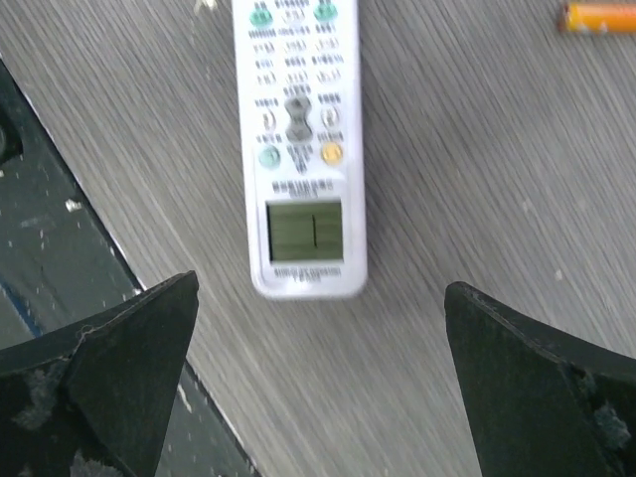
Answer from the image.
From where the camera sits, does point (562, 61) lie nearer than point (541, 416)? Nope
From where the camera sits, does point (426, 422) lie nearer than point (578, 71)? Nope
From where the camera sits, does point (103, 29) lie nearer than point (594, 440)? Nope
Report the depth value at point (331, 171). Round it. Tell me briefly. From the viewpoint of this photo, point (331, 171) is 7 inches away.
